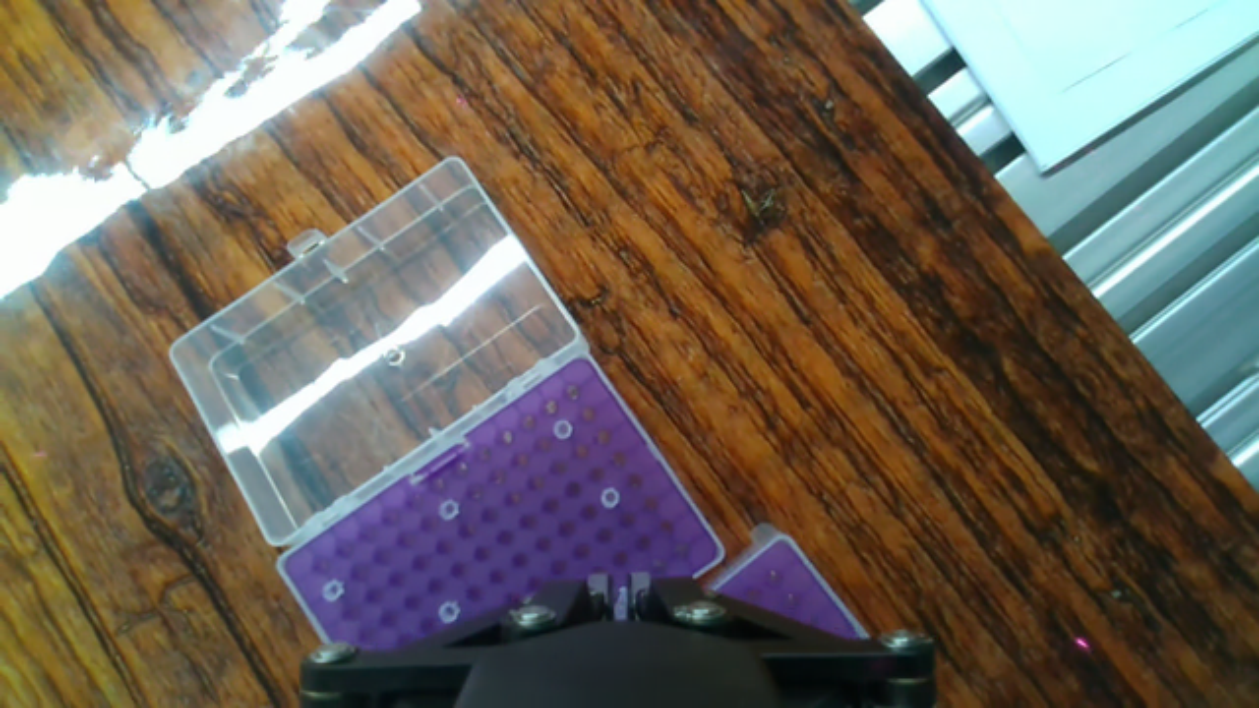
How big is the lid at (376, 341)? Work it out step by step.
Physical size ≈ 13.1 cm
Edge pixels: (213, 437), (525, 254)
Apparent size = √((525 − 213)² + (437 − 254)²) = 362 px
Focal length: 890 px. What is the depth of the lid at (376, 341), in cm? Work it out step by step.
Distance from the camera = focal length × physical size ÷ apparent size = 890 × 13.1 ÷ 362 = 32.2 cm
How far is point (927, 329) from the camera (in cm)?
33.5
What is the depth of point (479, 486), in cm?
28.9
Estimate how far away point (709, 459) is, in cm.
33.4
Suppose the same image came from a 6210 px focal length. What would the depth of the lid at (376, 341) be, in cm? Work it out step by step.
Distance from the camera = focal length × physical size ÷ apparent size = 6210 × 13.1 ÷ 362 = 224.7 cm
